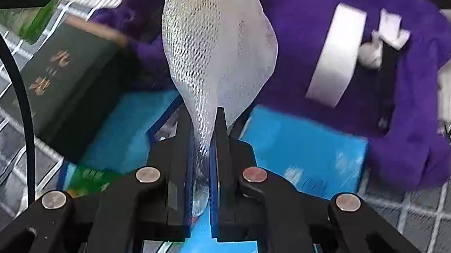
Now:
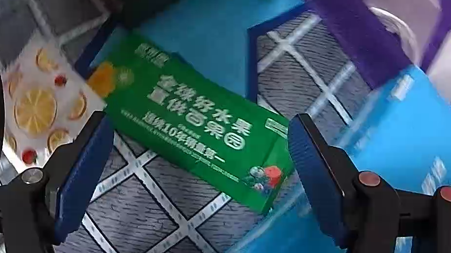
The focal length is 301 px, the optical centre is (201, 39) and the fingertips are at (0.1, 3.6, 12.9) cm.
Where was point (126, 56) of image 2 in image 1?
[79, 181]
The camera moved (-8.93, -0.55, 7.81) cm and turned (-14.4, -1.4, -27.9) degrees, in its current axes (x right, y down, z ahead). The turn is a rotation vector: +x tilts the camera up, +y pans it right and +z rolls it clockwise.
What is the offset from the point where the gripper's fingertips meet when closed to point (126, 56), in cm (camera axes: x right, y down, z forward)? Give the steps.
In image 1: (79, 181)
Lens distortion: too large to triangulate
Depth ≈ 16.9 cm
Right of the camera = (x − centre x) × depth ÷ focal length = (126 − 201) × 16.9 ÷ 301 = -4.2 cm
Down from the camera = (y − centre y) × depth ÷ focal length = (56 − 39) × 16.9 ÷ 301 = 1.0 cm
Offset = (right, down, depth) − fingertips = (-4.2, 1.0, 16.9) − (0.1, 3.6, 12.9) = (-4.3, -2.6, 4.0) cm
Would the fingertips close on that exact spot? no
